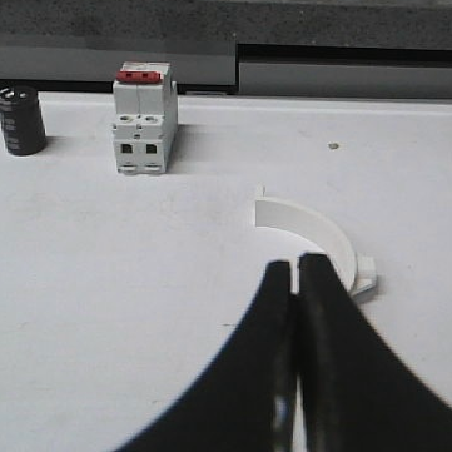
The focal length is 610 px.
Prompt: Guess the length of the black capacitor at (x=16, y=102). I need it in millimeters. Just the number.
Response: 53

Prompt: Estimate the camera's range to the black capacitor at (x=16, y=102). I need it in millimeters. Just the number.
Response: 454

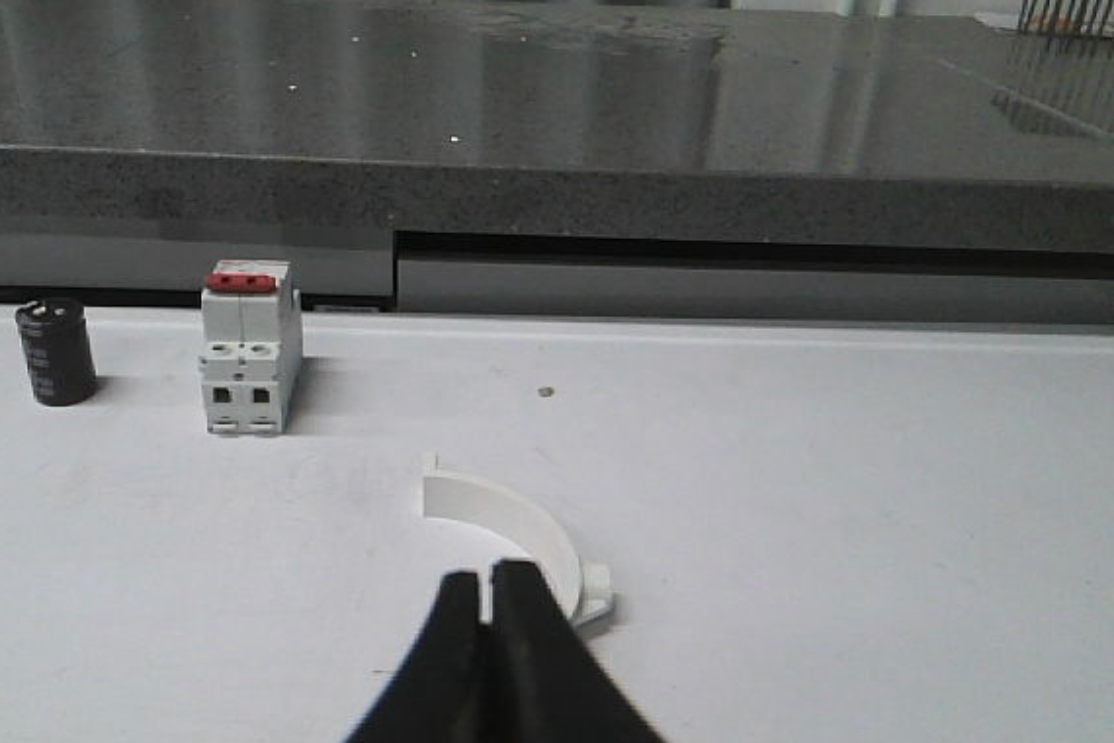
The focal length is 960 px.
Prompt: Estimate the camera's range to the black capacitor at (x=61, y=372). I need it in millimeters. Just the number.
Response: 465

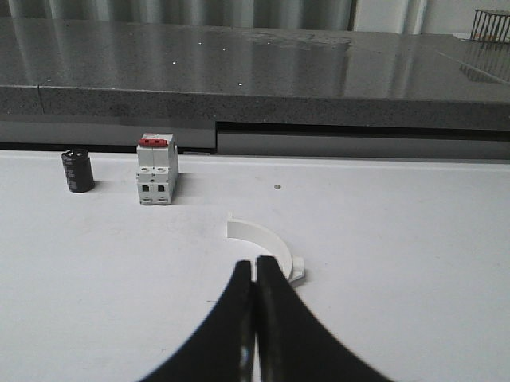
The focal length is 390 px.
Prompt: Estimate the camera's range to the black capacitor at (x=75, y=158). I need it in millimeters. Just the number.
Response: 452

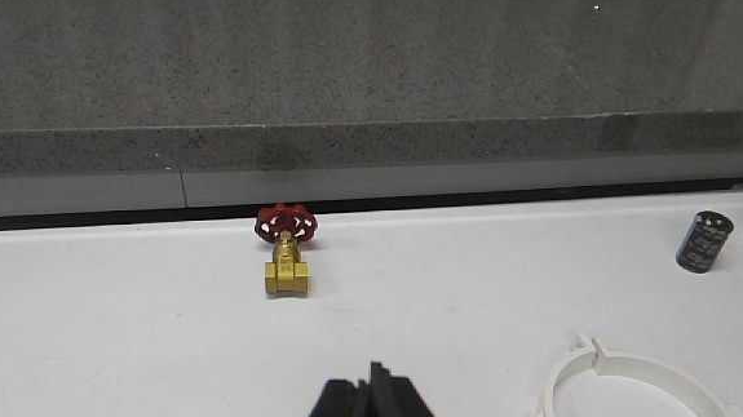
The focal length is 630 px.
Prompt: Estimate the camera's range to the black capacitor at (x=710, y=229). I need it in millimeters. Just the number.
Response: 515

